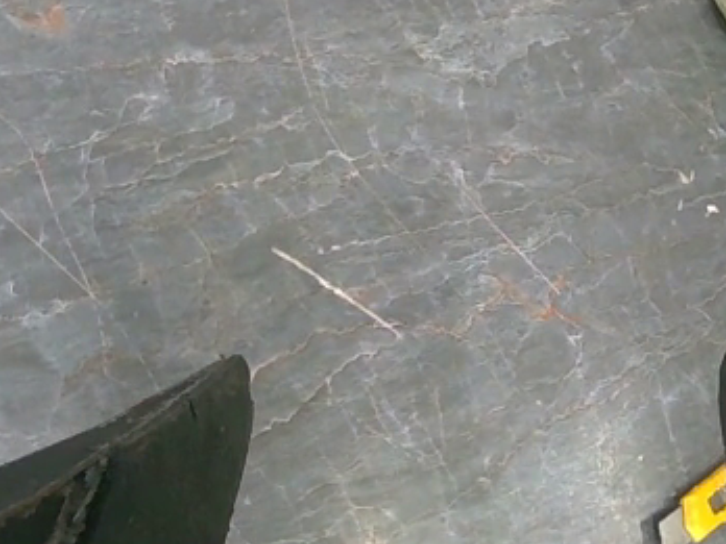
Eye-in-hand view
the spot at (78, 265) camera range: 34.4 cm
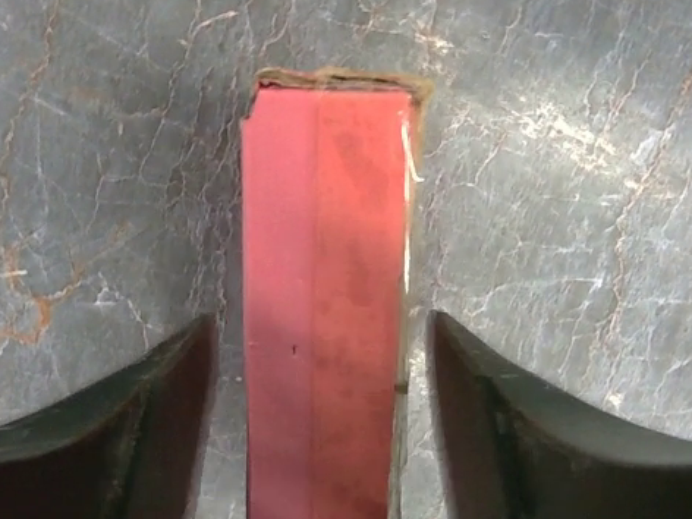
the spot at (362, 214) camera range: 8.5 cm
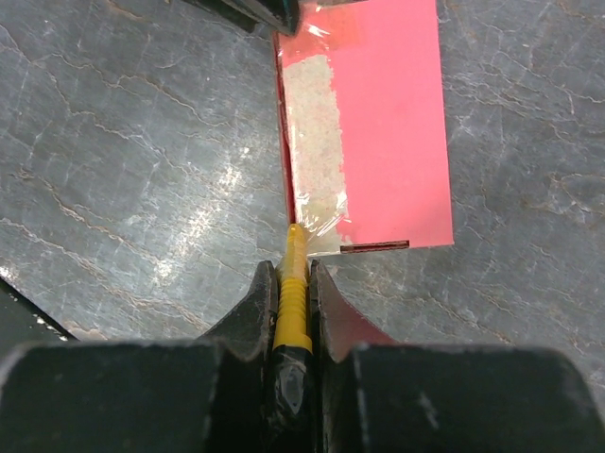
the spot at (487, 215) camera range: 20.6 cm
